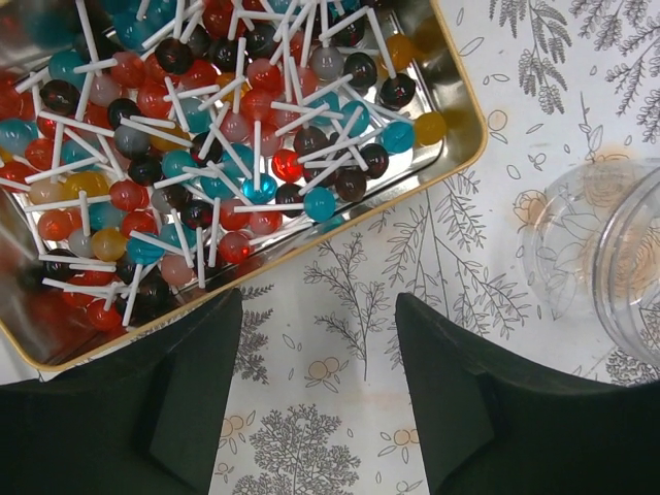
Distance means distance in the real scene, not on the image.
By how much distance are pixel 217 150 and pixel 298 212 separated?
0.043m

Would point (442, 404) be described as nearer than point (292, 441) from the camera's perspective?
Yes

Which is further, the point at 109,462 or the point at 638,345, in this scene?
the point at 638,345

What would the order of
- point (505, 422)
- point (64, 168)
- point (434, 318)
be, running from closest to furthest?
point (505, 422) < point (434, 318) < point (64, 168)

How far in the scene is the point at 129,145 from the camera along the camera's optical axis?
165 mm

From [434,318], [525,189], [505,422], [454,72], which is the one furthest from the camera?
[525,189]

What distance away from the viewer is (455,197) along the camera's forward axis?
0.194m

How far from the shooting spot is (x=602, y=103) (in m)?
0.187

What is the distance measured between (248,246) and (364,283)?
60 millimetres

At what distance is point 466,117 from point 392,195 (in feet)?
0.166

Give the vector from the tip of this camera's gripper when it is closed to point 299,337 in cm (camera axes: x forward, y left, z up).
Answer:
(5.7, 1.0, -2.6)

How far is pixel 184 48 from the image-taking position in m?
0.154

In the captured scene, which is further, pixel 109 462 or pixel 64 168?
pixel 64 168

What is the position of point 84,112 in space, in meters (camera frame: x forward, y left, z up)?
(0.163, 0.097, 0.056)

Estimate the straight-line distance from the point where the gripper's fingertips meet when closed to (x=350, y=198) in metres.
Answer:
0.049

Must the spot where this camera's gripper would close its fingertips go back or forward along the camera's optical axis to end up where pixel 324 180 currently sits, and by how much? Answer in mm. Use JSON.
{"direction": "forward", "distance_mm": 22}

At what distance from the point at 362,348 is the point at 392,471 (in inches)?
3.07

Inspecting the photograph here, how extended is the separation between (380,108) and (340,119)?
0.061ft

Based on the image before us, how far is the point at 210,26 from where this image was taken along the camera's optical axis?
0.156 metres

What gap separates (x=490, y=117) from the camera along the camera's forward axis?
0.613 feet

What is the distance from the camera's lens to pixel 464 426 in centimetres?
7.8

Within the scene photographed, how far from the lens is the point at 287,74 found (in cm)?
16.1

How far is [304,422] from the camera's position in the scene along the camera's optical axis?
217 mm

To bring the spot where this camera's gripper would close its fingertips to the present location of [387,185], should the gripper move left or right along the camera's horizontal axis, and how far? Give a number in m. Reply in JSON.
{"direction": "right", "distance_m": 0.032}

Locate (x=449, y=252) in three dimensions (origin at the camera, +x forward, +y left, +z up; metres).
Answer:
(0.200, -0.063, 0.000)

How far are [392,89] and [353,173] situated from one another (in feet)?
0.126

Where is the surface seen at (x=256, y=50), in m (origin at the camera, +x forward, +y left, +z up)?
(0.159, 0.026, 0.079)
